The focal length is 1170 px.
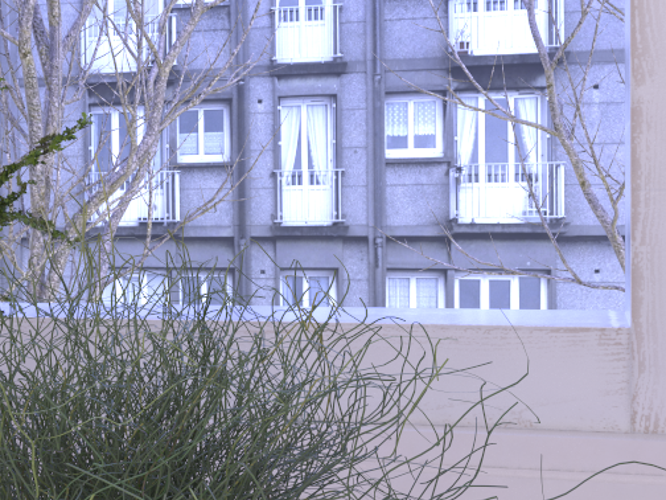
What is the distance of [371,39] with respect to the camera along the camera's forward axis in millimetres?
4612

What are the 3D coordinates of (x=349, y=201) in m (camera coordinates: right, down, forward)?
(0.06, -0.19, 4.66)

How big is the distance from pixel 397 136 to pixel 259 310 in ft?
10.6

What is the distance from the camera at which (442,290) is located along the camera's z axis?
4.60 metres

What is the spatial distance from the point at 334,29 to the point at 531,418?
355 centimetres

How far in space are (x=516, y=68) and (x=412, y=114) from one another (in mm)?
426

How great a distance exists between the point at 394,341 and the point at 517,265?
3.31m

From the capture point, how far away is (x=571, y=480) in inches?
47.8

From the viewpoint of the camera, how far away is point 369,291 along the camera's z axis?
466 cm

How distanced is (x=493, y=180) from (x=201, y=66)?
127 cm

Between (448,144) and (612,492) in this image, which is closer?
(612,492)

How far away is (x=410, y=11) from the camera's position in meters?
4.58

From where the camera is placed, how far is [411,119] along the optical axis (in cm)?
459

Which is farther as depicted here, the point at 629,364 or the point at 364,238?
the point at 364,238

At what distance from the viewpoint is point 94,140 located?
4.88 m

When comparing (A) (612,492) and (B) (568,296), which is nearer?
(A) (612,492)

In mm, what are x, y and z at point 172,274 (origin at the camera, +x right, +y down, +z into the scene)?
(-666, 101, 4828)

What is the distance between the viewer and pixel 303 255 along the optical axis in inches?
185

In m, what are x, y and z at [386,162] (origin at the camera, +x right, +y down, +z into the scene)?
(0.21, -0.35, 4.62)

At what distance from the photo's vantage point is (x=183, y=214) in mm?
4806

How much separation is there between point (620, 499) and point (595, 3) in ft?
11.5
